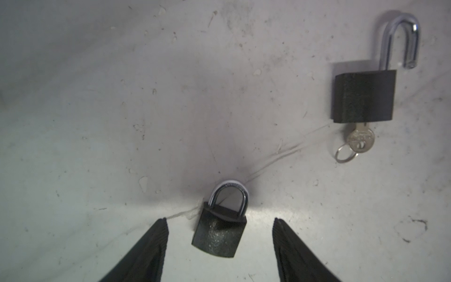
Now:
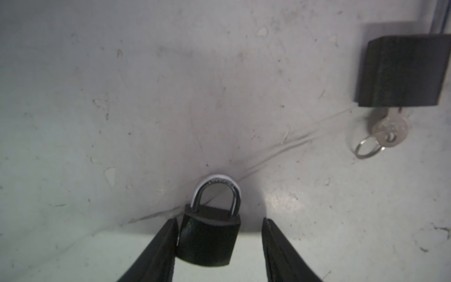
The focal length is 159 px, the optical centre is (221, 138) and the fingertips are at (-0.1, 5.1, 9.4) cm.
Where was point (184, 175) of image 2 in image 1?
[201, 181]
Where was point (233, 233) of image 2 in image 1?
[240, 230]
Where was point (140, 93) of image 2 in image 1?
[168, 119]
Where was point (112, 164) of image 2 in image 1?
[145, 174]
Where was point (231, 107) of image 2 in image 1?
[236, 126]
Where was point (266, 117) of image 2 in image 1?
[263, 133]
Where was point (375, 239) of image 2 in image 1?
[362, 231]
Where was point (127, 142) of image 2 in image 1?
[157, 156]
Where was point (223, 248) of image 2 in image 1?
[232, 242]
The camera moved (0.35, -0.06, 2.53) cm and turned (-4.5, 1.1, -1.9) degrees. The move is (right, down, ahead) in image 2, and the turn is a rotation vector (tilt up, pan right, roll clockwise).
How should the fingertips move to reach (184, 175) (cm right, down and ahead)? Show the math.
Same point in image 1: (201, 181)
Lens distortion: small
Without the rotation = (201, 181) rotated by (4.5, -1.1, 1.9) degrees = (197, 167)
Shift in x = 197 - 184 = 13 px
Pixels from centre = 197 - 221 = -24 px
Depth = (focal length · move right - pixels from centre · move ahead) / shift = (159 · 0.35 - (-24) · 2.53) / 13 = (55.65 - (-60.72)) / 13 = 116.37 / 13 = 9.0 cm
Right of the camera ≈ -2.1 cm
Down from the camera ≈ 1.9 cm
From the fingertips = (right, down, depth) - fingertips = (-2.1, 1.9, 9.0) - (-0.1, 5.1, 9.4) = (-2.0, -3.2, -0.4) cm
Would closing now pinch that exact spot? no
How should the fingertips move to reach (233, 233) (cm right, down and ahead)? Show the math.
Same point in image 1: (240, 230)
Lens distortion: small, but non-square pixels can throw off triangulation
Estimated depth ≈ 8.6 cm
Right of the camera ≈ 0.6 cm
Down from the camera ≈ 4.8 cm
From the fingertips = (right, down, depth) - fingertips = (0.6, 4.8, 8.6) - (-0.1, 5.1, 9.4) = (0.7, -0.3, -0.8) cm
Would closing now pinch that exact spot? yes
